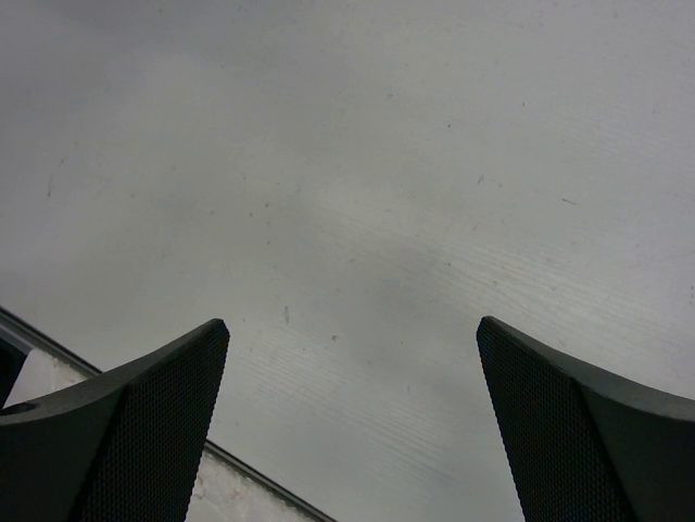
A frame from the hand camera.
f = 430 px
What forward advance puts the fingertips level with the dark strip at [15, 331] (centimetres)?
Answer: About 12.2 cm along the axis.
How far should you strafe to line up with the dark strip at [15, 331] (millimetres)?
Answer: Just about 313 mm to the left.
